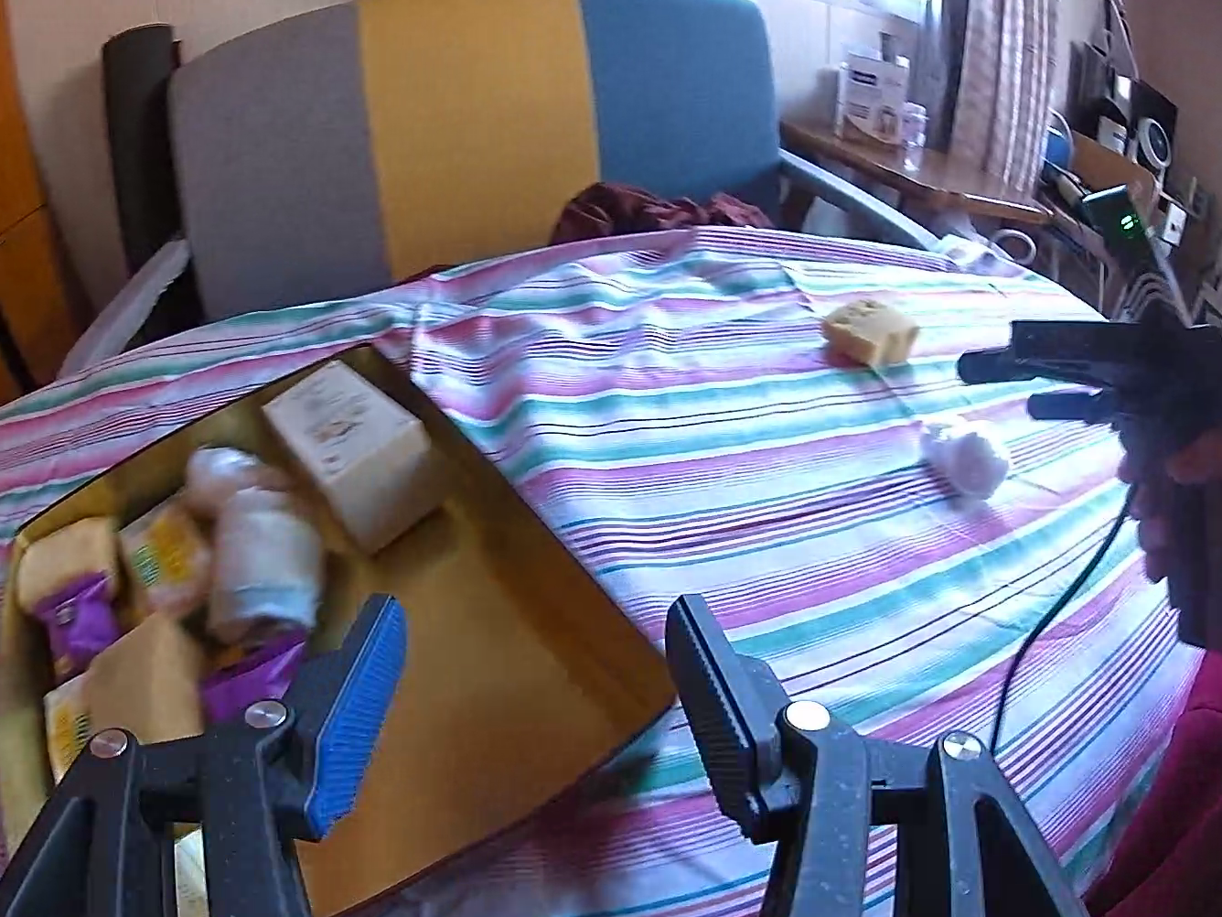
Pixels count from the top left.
Prompt: Which way does the cream box at 356,452 travel if it's shoved inward, toward the photo's middle, right or left?
Response: Right

Prompt: From the middle of the image, which direction, left or right, should a sideways sweep go so that it reaches the border having never met the cream box at 356,452?
Response: Right

